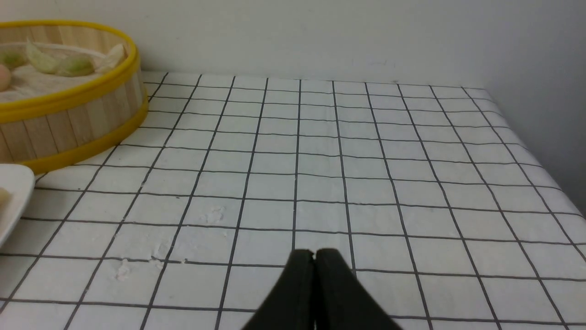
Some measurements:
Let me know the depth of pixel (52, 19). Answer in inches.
Approximately 22.1 in
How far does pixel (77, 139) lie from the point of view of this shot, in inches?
Approximately 15.9 in
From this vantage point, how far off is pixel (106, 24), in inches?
Approximately 22.2 in
